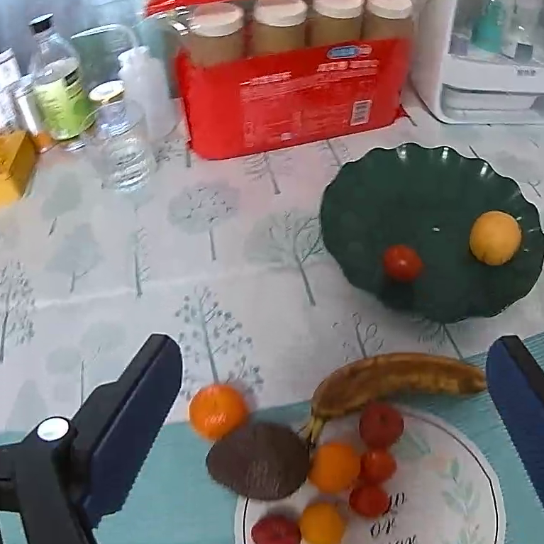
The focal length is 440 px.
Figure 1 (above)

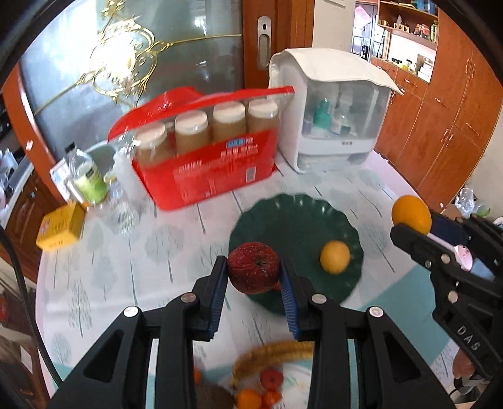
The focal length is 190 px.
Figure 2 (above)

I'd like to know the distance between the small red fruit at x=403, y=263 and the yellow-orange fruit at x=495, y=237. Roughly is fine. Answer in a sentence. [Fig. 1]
The segment joining the small red fruit at x=403, y=263 and the yellow-orange fruit at x=495, y=237 has a length of 10cm.

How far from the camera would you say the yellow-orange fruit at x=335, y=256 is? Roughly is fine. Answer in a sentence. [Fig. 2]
From where the picture was taken, the yellow-orange fruit at x=335, y=256 is about 28cm away.

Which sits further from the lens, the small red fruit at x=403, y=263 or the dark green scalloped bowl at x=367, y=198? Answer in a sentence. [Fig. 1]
Between the dark green scalloped bowl at x=367, y=198 and the small red fruit at x=403, y=263, the more distant from the lens is the dark green scalloped bowl.

